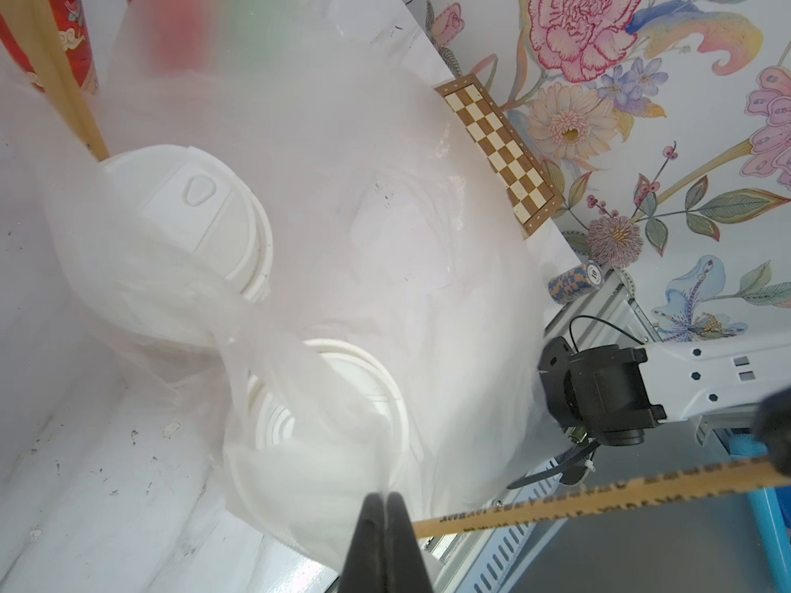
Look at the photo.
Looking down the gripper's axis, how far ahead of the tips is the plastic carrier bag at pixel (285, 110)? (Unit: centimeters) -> 41.7 cm
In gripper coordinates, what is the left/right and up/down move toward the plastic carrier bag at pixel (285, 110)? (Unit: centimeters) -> left 11.8 cm, then up 9.6 cm
